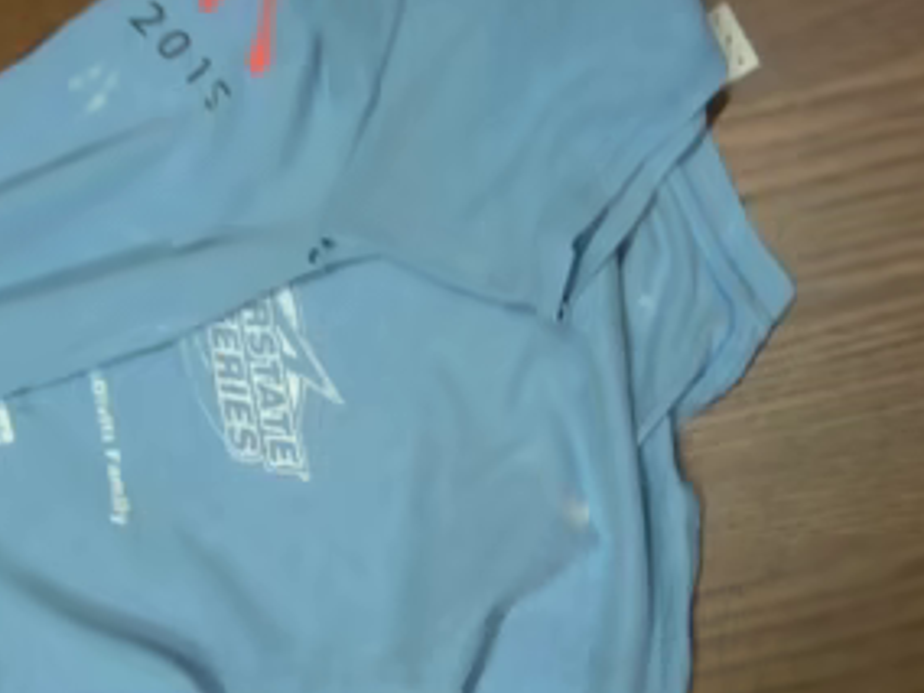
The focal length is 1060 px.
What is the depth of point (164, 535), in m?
0.448
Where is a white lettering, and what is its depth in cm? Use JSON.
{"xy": [261, 366], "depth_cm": 43.3}
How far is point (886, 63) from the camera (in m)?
0.359
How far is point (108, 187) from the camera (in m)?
0.454
